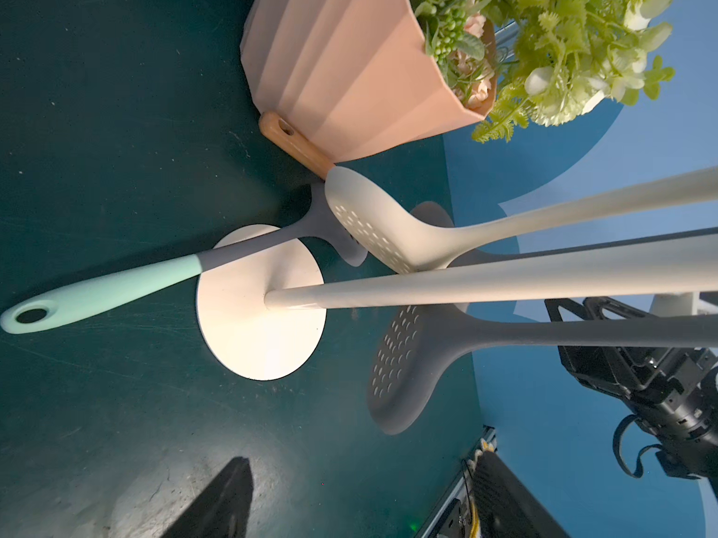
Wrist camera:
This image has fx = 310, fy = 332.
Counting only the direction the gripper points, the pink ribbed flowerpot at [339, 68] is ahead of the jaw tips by 20 cm.
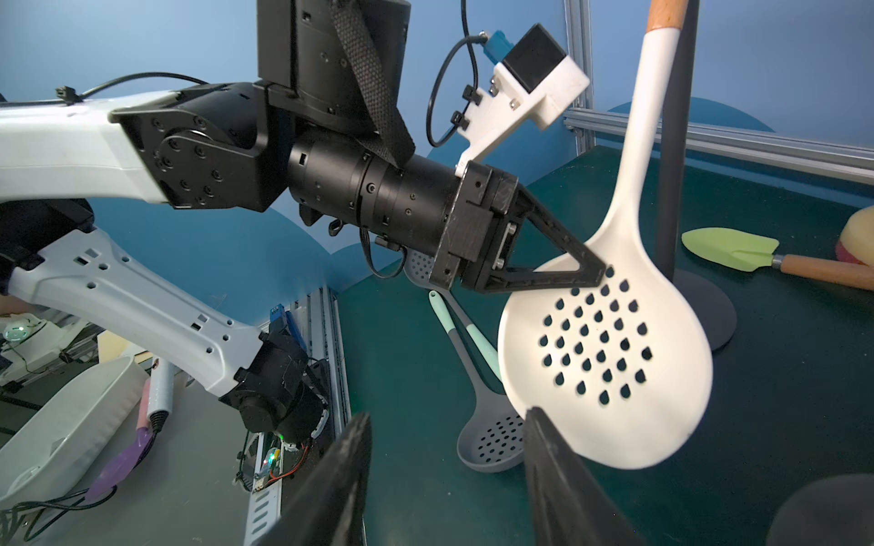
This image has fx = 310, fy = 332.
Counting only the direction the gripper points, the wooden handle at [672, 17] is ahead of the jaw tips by 14 cm.
